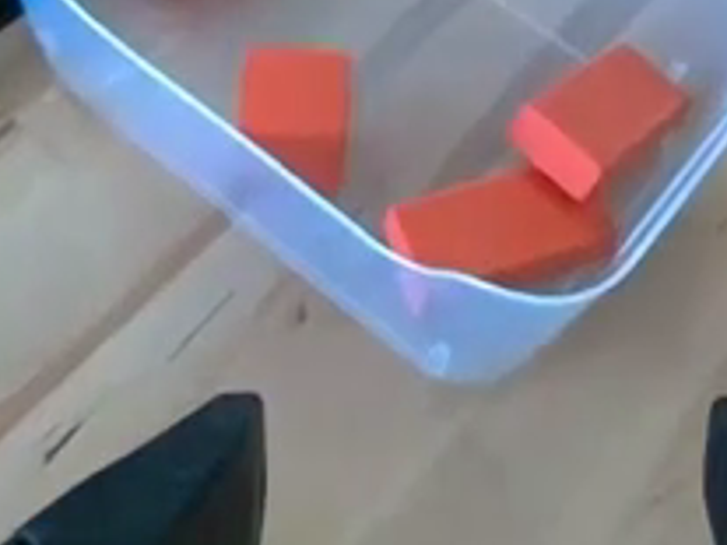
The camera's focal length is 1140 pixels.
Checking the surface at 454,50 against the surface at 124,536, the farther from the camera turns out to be the surface at 454,50.
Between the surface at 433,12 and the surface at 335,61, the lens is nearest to the surface at 335,61.
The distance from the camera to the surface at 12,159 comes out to 33 centimeters.
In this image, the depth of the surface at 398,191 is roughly 34 centimeters.
